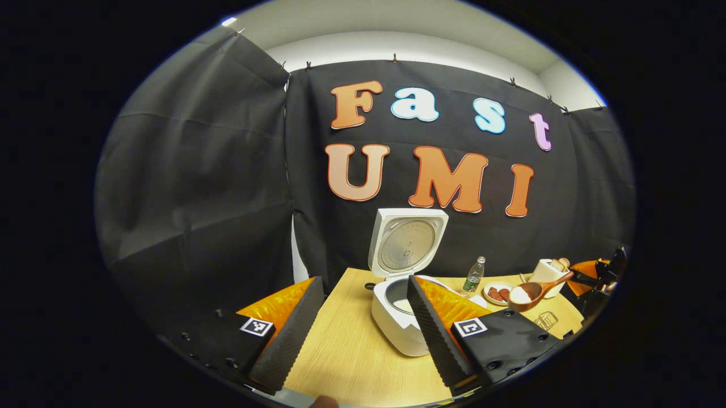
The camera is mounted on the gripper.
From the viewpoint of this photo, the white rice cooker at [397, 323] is 336 mm away.
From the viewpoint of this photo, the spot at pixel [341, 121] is 851 mm away.
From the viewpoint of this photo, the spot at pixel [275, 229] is 855 mm away.
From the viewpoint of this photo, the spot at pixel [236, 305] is 521 mm away.
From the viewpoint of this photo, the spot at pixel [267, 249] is 786 mm away.
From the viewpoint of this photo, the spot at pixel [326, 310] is 542 mm away.
